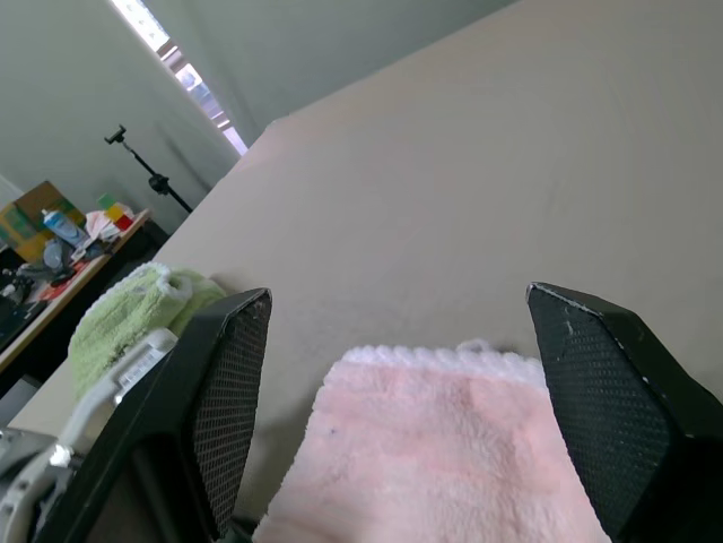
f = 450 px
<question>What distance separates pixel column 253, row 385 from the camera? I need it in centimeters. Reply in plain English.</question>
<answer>The estimated depth of pixel column 253, row 385 from the camera is 9.0 cm.</answer>
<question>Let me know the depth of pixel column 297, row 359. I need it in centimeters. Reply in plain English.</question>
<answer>The camera depth at pixel column 297, row 359 is 31.0 cm.</answer>
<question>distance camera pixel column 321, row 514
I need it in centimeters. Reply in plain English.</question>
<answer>Seen from the camera, pixel column 321, row 514 lies at a depth of 19.6 cm.</answer>
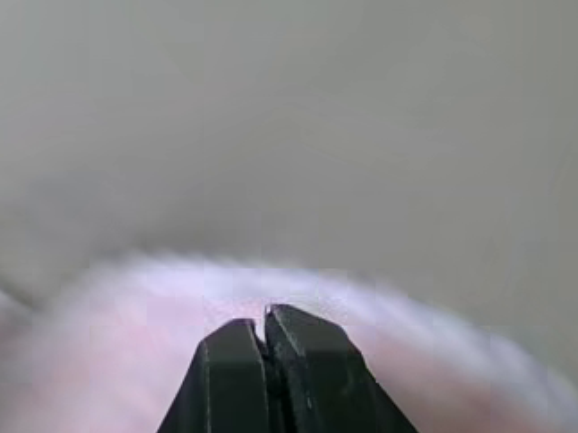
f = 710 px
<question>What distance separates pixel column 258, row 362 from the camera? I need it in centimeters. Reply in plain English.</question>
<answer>The estimated depth of pixel column 258, row 362 from the camera is 7.8 cm.</answer>
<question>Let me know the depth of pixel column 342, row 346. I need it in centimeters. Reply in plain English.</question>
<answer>The camera depth at pixel column 342, row 346 is 8.2 cm.</answer>
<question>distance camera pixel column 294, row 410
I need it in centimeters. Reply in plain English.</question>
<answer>Seen from the camera, pixel column 294, row 410 lies at a depth of 7.2 cm.</answer>
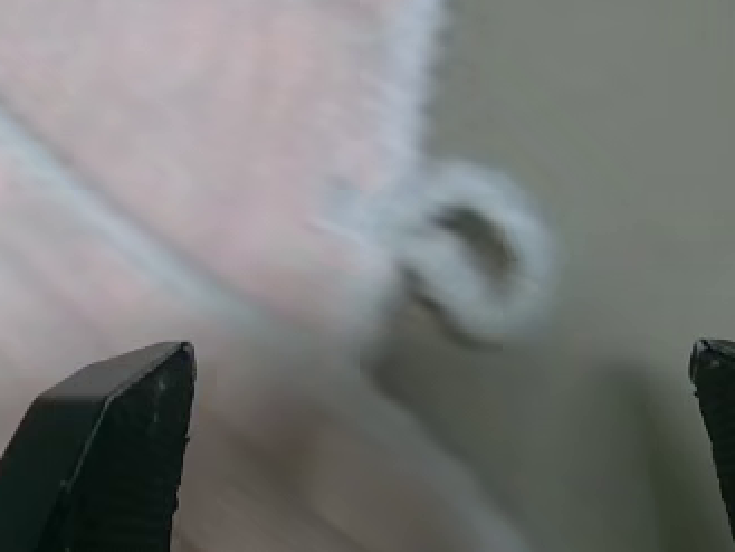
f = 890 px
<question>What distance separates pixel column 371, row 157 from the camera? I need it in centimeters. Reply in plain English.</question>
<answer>The estimated depth of pixel column 371, row 157 from the camera is 14.1 cm.</answer>
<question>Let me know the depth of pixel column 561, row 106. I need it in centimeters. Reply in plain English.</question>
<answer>The camera depth at pixel column 561, row 106 is 14.7 cm.</answer>
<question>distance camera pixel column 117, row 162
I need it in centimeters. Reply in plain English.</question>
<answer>Seen from the camera, pixel column 117, row 162 lies at a depth of 15.3 cm.</answer>
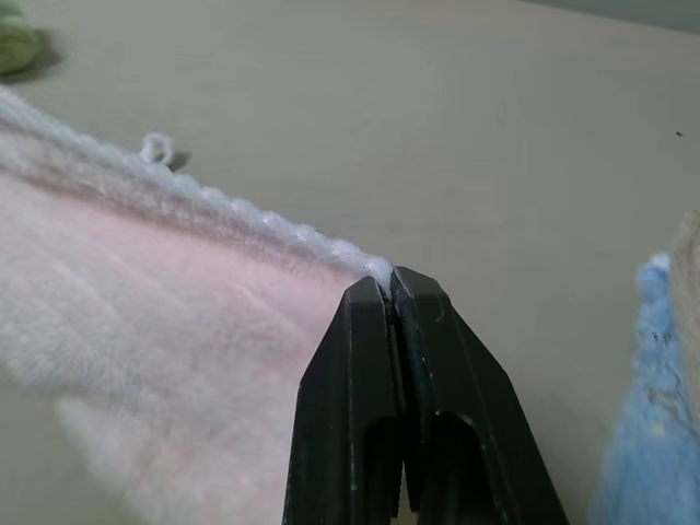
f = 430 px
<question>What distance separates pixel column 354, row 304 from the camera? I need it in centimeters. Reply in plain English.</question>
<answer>The estimated depth of pixel column 354, row 304 from the camera is 7.6 cm.</answer>
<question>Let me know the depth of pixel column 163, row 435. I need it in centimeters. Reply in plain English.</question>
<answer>The camera depth at pixel column 163, row 435 is 13.7 cm.</answer>
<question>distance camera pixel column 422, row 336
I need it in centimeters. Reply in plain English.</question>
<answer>Seen from the camera, pixel column 422, row 336 lies at a depth of 6.8 cm.</answer>
